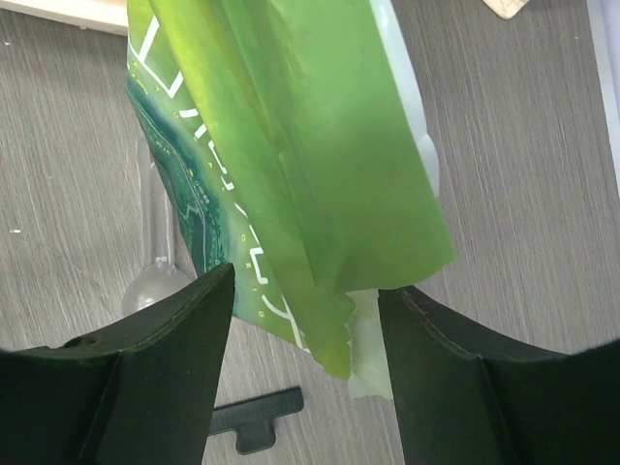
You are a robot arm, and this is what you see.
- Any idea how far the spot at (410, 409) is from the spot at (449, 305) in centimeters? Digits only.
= 31.6
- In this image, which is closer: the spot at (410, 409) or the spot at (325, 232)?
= spot at (325, 232)
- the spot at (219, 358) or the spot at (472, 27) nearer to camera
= spot at (219, 358)
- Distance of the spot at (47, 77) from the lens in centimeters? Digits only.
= 32.6
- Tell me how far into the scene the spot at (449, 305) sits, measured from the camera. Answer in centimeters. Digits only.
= 39.3
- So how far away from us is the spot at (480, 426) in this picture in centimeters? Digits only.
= 6.2
